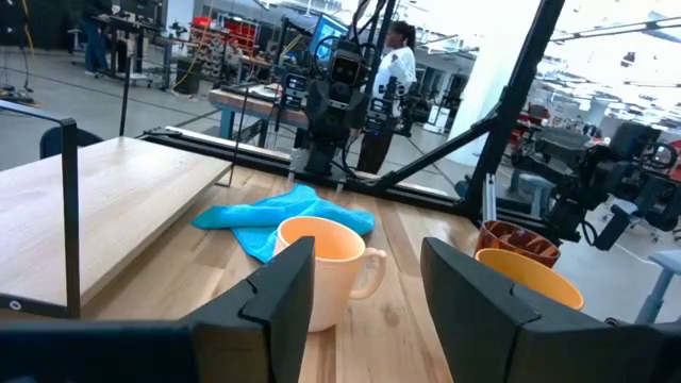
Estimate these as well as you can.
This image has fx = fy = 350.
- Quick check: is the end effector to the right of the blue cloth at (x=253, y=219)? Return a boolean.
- True
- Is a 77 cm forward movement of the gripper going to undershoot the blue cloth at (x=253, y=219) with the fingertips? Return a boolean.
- False
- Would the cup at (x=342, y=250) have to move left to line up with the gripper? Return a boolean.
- False
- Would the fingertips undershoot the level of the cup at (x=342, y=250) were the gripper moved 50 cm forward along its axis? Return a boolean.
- False
